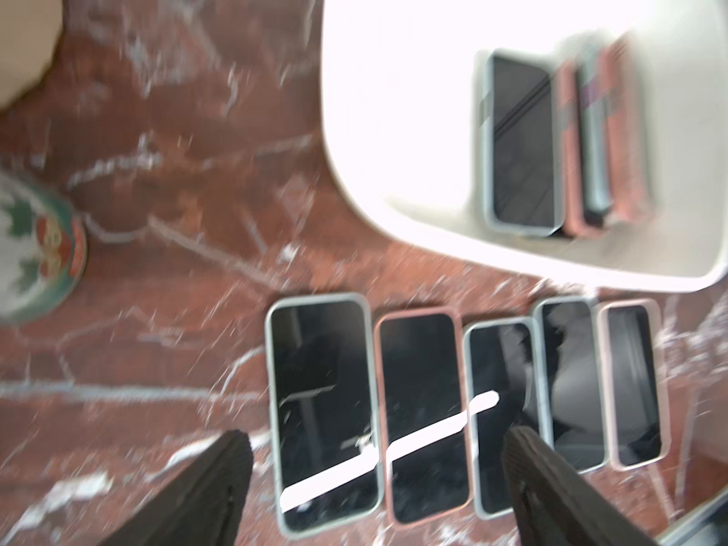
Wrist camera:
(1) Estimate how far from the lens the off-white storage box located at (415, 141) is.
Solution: 10.2 inches
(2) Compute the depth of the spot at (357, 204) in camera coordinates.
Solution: 6.4 inches
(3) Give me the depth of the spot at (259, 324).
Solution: 8.8 inches
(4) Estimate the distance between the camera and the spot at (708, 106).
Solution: 10.7 inches
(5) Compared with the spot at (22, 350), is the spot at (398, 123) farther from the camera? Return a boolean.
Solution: true
